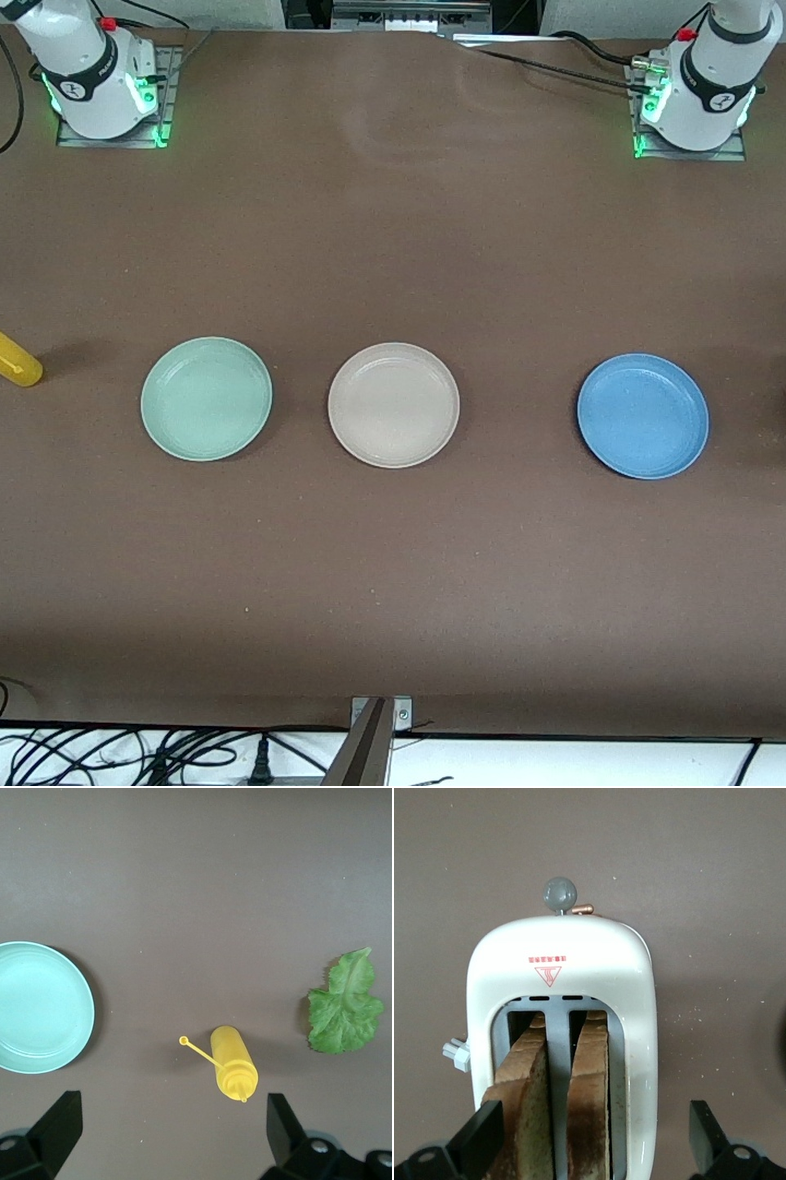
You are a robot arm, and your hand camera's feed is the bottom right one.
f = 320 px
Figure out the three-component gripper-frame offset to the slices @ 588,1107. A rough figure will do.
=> 4 mm to the left / 7 mm up / 14 mm back
